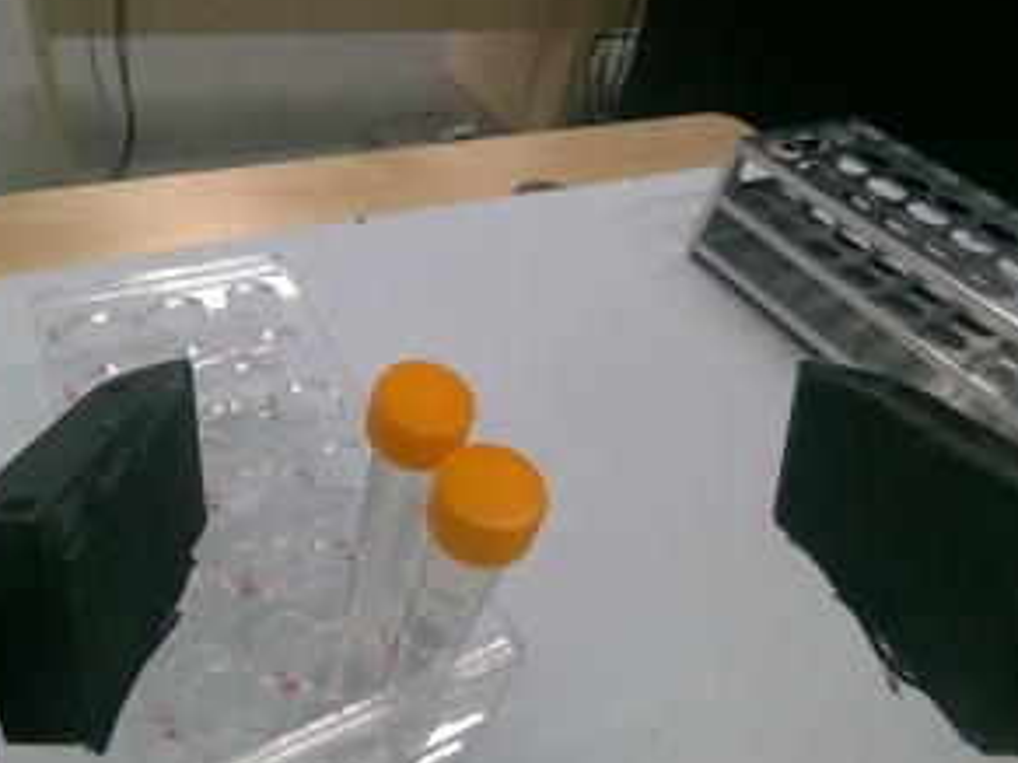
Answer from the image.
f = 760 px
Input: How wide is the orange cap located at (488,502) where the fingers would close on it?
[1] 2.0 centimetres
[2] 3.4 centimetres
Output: [1] 2.0 centimetres
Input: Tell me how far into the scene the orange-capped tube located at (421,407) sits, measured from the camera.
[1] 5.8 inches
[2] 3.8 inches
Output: [1] 5.8 inches
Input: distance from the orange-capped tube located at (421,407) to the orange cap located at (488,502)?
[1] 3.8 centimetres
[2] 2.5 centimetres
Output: [2] 2.5 centimetres
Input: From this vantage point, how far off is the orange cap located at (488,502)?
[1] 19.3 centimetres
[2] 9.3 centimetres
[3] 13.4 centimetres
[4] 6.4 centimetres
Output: [3] 13.4 centimetres
